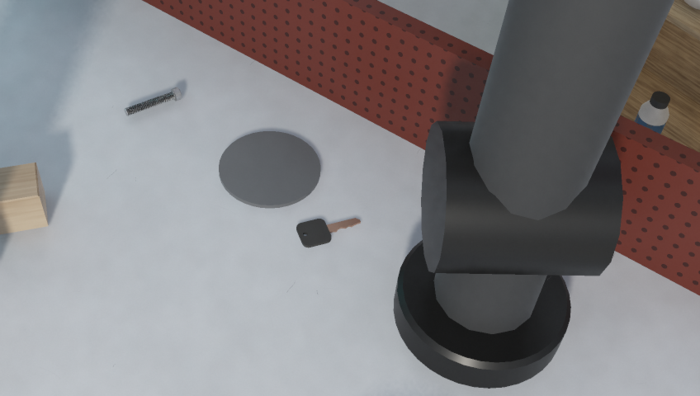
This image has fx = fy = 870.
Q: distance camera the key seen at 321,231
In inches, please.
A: About 29.4 inches
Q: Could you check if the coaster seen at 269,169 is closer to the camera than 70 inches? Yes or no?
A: Yes
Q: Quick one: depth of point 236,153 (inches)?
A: About 31.4 inches
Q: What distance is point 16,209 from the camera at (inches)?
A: About 27.8 inches
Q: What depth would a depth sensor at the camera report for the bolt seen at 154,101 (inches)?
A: About 32.6 inches
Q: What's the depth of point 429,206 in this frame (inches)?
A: About 23.8 inches
